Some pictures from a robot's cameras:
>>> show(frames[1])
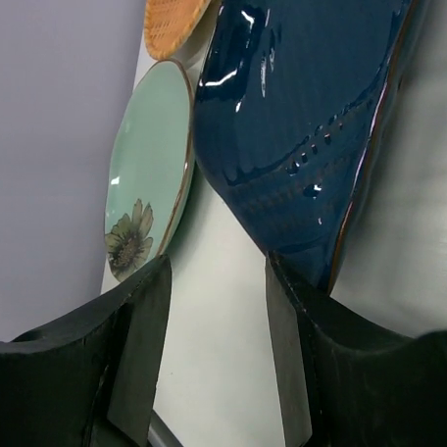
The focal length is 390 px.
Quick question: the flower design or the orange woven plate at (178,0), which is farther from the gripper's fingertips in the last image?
The orange woven plate.
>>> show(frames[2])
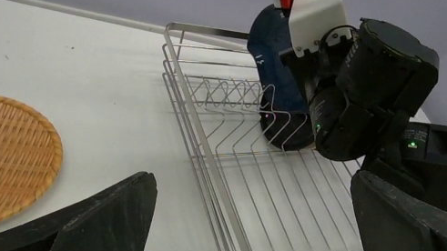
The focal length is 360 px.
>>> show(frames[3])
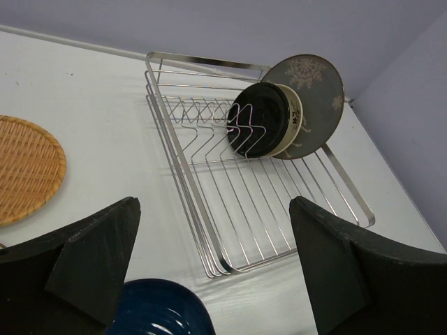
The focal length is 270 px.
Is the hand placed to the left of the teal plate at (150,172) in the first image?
No.
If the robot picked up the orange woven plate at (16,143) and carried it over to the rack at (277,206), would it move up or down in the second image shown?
Down.
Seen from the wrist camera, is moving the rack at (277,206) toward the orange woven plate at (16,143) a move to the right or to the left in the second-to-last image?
Left.
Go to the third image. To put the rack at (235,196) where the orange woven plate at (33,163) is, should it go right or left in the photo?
Left.
